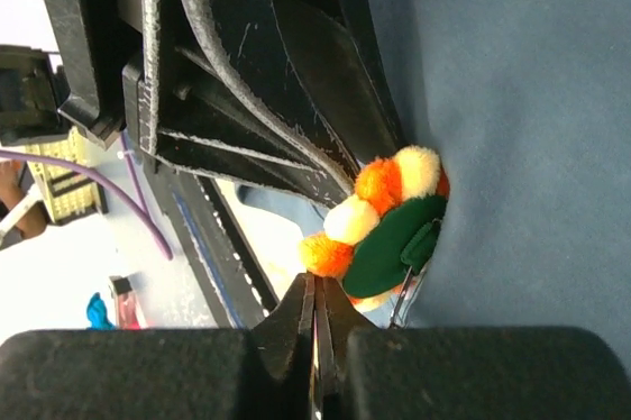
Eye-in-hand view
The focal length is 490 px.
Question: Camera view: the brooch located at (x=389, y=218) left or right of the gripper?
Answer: Right

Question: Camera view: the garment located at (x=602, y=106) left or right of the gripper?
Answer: Right

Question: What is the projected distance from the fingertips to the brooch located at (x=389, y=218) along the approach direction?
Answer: 0.008 m

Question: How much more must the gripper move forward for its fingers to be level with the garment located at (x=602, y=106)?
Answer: 0.010 m

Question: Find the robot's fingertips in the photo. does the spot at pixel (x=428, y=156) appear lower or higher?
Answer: Higher

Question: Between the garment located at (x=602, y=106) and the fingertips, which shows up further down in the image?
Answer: The fingertips

